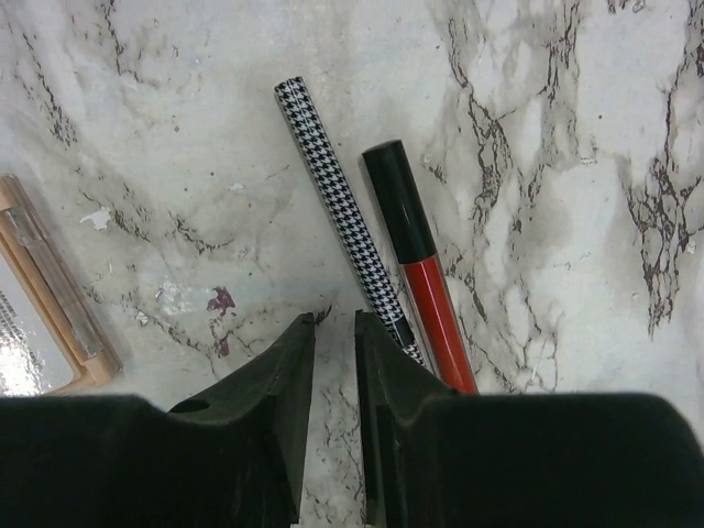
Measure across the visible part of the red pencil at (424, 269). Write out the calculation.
True size: about 1.2 cm
Endpoints: (406, 276), (439, 265)
Apparent size = sqrt((439 - 406)^2 + (276 - 265)^2) = 35 px
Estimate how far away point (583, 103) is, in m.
0.149
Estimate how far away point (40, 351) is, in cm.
12.8
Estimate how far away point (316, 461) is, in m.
0.166
